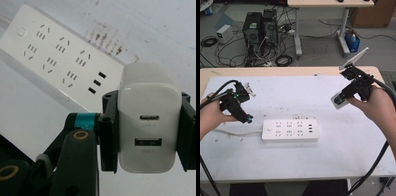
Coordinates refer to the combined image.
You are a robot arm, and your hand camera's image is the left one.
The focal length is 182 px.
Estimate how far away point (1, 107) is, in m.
0.327
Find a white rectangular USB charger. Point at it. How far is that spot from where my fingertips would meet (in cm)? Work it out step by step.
Where the fingertips would meet: pixel (140, 106), depth ~ 11.2 cm
White rectangular USB charger: pixel (148, 121), depth ~ 9.0 cm
Ahead = object depth - fingertip depth = 9.0 - 11.2 = -2.2 cm
Right of the fingertips ~ 0.3 cm
Down from the fingertips ~ 0.6 cm
Straight-line distance = sqrt(ahead**2 + right**2 + down**2) = sqrt((-2.2)**2 + 0.3**2 + 0.6**2) = 2.3 cm
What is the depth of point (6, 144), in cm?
39.8
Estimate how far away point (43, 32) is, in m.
0.293
